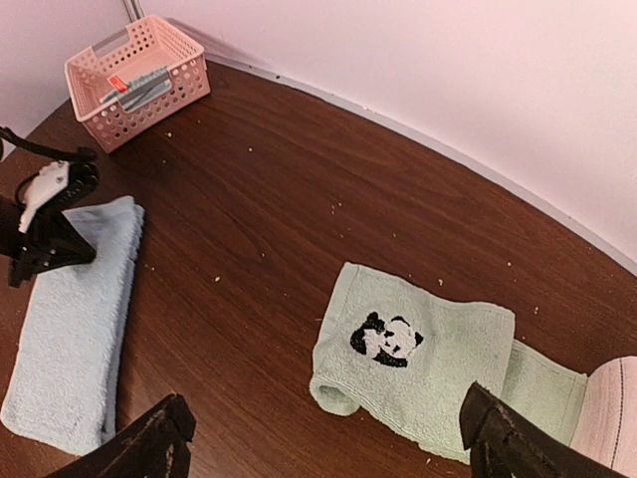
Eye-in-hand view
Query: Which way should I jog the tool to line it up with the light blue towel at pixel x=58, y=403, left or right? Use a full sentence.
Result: In the photo, the light blue towel at pixel x=58, y=403 is found to the left of the gripper.
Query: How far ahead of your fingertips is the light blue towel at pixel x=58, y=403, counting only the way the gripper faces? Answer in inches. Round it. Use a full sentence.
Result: Along the gripper's pointing direction, the light blue towel at pixel x=58, y=403 lies ahead of the fingertips by 4in.
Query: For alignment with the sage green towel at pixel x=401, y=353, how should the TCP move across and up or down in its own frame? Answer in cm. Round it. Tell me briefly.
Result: It's 6cm right and 11cm down in the gripper's frame.
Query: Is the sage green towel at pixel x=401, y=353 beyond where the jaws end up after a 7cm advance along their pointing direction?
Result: yes
